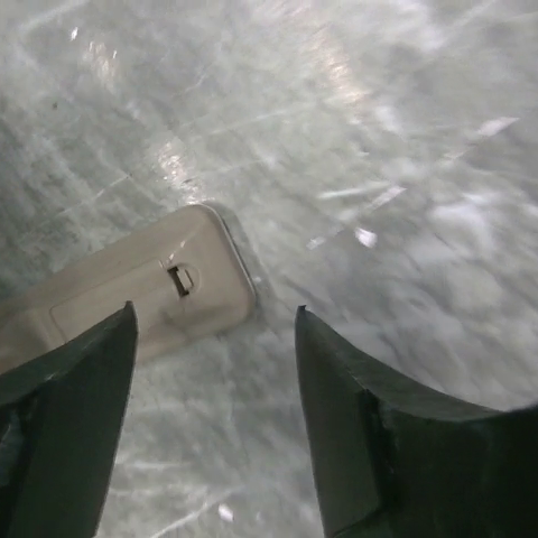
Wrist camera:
Compared with the jaws, the beige battery cover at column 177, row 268 is off to the left.
As far as I can tell, the beige battery cover is 16 cm from the camera.
